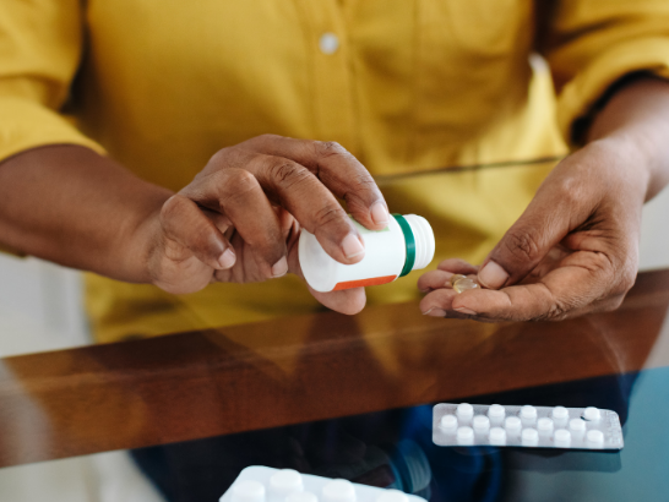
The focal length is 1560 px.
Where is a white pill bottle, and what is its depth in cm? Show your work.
Position in the image: (377, 255)
Endpoints: (304, 273), (434, 239)
Apparent size = √((434 - 304)² + (273 - 239)²) = 134 px
True size ≈ 6.9 cm
Depth = focal length · true size / apparent size = 1560 · 6.9 / 134 = 80.3 cm
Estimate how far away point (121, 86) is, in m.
1.11
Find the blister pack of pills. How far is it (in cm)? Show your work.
Position in the image: (527, 427)
Endpoints: (431, 423), (623, 430)
Apparent size = √((623 - 431)² + (430 - 423)²) = 192 px
True size ≈ 9.9 cm
Depth = focal length · true size / apparent size = 1560 · 9.9 / 192 = 80.4 cm
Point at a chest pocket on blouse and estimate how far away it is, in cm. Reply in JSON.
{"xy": [469, 59], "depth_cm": 113.0}
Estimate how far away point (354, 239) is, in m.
0.79
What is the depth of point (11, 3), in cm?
105.4
